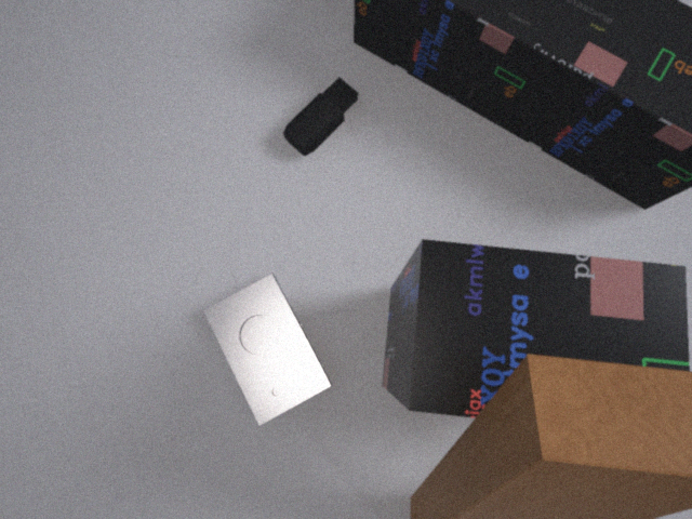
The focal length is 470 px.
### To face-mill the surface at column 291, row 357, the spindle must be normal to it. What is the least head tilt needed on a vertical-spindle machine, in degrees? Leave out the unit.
0

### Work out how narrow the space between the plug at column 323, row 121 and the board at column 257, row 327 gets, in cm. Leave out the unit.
8.4

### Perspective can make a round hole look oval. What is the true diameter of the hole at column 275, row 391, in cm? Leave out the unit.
0.5

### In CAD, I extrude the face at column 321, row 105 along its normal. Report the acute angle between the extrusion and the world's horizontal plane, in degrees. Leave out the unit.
88

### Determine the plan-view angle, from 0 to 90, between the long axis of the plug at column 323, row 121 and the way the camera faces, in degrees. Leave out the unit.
44

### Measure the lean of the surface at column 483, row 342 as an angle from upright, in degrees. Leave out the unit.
90

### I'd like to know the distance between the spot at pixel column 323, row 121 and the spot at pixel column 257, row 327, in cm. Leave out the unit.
14.1

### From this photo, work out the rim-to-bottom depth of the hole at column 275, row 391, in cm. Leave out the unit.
0.4

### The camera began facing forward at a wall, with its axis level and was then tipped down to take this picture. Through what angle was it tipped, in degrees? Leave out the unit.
79

